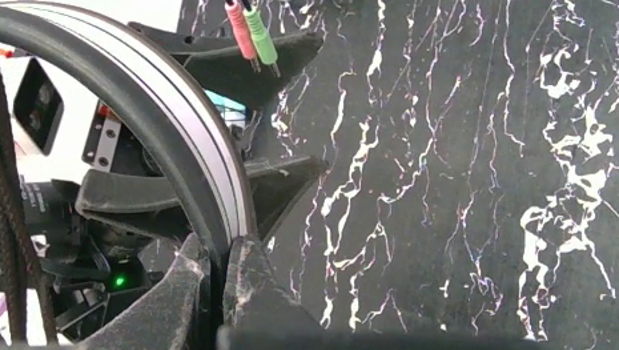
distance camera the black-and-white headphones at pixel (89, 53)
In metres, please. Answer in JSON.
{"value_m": 0.121}

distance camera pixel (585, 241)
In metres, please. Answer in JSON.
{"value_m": 0.468}

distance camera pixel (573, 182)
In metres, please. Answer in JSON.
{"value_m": 0.481}

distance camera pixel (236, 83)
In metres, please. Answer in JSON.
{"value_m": 0.361}

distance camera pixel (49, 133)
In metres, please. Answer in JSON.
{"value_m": 0.369}

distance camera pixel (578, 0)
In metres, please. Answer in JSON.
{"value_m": 0.501}

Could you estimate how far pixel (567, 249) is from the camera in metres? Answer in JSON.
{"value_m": 0.475}

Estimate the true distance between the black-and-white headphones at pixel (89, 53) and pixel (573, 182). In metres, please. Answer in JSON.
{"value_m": 0.443}

